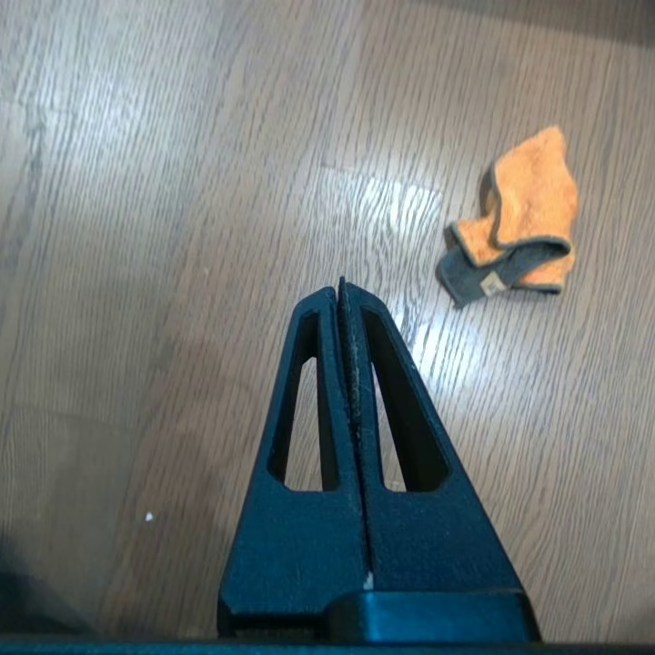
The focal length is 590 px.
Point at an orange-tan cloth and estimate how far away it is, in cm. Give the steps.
Location: (529, 185)
Edge pixels: (511, 149), (517, 286)
Size in pixels = √((517 − 511)² + (286 − 149)²) = 137 px
True size ≈ 13.7 cm
Distance from the camera = focal length × true size ÷ size in pixels = 590 × 13.7 ÷ 137 = 59.0 cm
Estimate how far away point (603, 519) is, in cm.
56.9
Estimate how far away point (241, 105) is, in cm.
60.2
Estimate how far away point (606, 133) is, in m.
0.602
